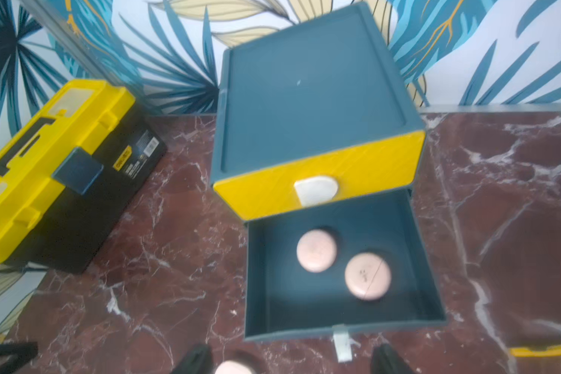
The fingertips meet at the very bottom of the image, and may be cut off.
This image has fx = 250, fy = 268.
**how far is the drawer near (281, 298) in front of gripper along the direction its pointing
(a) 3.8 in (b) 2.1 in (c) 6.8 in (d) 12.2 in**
c

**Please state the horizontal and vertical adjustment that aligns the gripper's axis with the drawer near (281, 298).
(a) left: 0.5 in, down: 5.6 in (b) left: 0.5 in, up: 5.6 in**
a

